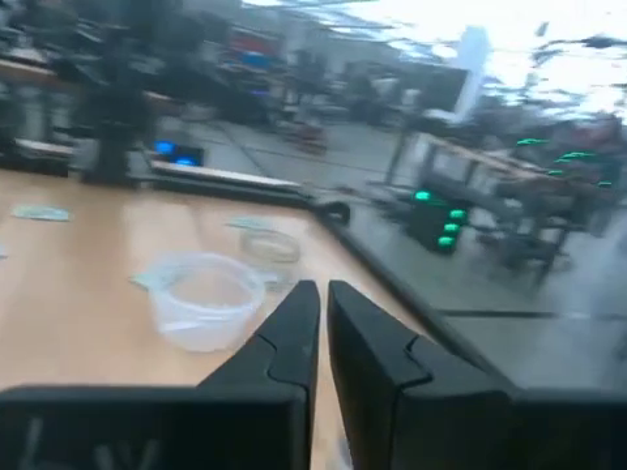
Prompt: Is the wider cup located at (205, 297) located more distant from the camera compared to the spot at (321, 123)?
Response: no

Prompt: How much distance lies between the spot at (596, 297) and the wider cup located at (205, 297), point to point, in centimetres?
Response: 379.6 centimetres

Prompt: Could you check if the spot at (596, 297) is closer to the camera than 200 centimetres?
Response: no

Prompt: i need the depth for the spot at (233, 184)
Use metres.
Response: 0.799 metres

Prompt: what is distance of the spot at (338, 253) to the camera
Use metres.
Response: 0.664 metres

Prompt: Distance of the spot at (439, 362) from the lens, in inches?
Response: 2.6 inches

